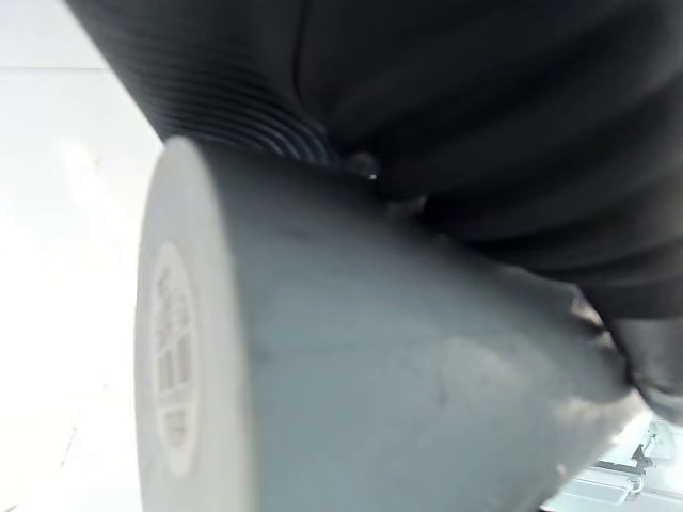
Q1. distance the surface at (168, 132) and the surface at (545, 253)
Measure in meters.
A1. 0.091 m or so.

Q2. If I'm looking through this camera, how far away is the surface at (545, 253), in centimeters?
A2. Depth: 6.5 cm.

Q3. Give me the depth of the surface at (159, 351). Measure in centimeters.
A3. Close to 8.5 cm.

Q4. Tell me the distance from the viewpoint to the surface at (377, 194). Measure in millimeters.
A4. 71 mm.

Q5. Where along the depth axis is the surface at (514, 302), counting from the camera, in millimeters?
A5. That's 73 mm.

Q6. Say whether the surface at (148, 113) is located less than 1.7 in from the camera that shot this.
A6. no

